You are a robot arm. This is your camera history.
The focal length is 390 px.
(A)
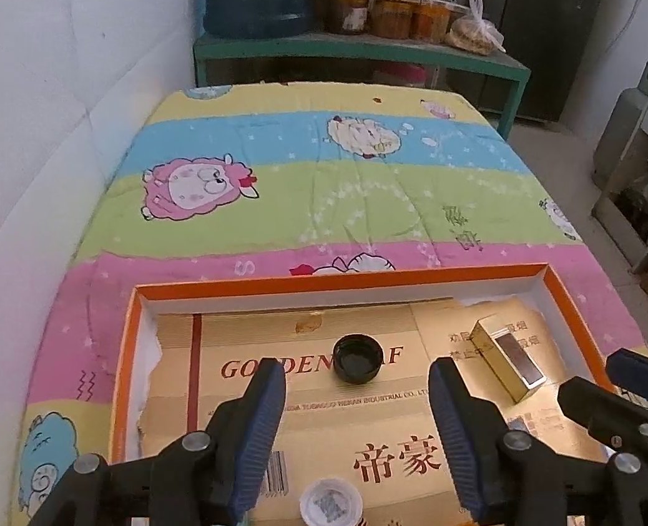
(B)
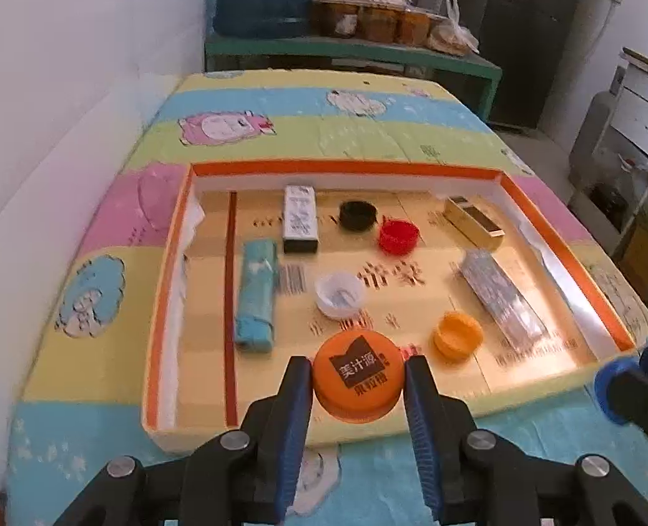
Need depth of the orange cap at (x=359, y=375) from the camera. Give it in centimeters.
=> 11.6
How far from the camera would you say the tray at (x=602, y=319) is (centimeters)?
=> 22.8
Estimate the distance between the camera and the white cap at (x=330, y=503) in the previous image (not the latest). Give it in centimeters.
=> 16.4
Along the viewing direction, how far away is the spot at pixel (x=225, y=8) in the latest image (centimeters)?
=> 79.8
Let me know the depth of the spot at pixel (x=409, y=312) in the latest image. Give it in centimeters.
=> 24.4
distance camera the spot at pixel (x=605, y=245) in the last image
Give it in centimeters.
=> 120.3
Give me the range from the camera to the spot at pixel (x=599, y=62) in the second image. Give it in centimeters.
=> 151.3
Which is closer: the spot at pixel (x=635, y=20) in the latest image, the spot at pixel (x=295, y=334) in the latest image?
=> spot at pixel (x=295, y=334) in the latest image
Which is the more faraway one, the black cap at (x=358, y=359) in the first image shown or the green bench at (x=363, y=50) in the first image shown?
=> green bench
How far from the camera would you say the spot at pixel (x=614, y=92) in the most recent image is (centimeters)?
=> 124.5
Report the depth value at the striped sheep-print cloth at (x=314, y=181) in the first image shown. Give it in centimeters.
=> 36.8
